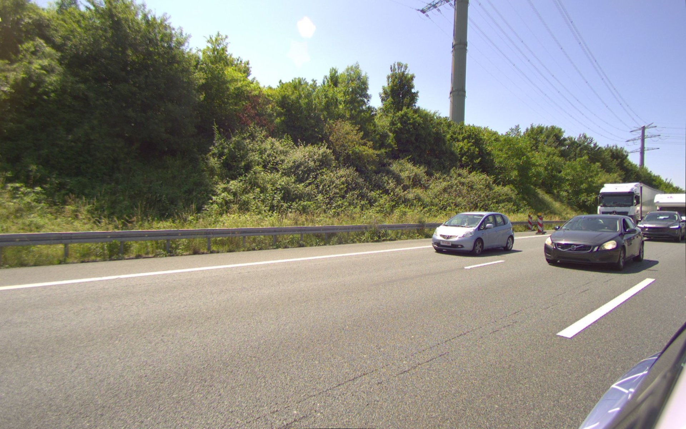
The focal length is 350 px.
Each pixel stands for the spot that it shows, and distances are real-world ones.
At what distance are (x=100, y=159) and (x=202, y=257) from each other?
8.41 m

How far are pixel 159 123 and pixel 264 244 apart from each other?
815cm

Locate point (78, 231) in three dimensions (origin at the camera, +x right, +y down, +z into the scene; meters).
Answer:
(-7.69, 0.59, 10.51)

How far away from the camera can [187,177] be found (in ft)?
58.5

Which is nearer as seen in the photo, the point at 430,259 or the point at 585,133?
the point at 430,259

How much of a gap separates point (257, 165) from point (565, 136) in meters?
61.5

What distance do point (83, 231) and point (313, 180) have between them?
503 inches

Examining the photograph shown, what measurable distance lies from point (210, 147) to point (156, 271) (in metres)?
12.8

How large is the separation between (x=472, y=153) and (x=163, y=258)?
118 feet

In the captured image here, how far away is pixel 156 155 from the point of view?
18.9 meters

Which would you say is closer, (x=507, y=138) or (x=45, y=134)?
(x=45, y=134)

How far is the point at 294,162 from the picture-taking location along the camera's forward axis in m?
21.6

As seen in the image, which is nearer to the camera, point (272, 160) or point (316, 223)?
point (316, 223)

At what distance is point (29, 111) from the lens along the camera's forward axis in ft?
47.7

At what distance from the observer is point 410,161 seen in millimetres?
34448

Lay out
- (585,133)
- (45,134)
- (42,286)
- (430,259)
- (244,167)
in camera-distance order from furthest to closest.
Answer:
1. (585,133)
2. (244,167)
3. (45,134)
4. (430,259)
5. (42,286)

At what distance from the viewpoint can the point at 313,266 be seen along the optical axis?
909cm

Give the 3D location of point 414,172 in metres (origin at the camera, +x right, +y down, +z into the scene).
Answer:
(6.39, -3.04, 29.90)

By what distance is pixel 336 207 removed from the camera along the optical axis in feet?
66.7

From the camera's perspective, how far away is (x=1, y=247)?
9052 mm

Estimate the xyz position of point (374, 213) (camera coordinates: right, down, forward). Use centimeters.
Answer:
(205, 18, 2036)

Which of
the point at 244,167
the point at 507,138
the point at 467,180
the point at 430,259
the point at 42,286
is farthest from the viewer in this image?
the point at 507,138

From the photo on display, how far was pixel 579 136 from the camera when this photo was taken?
75.4 metres
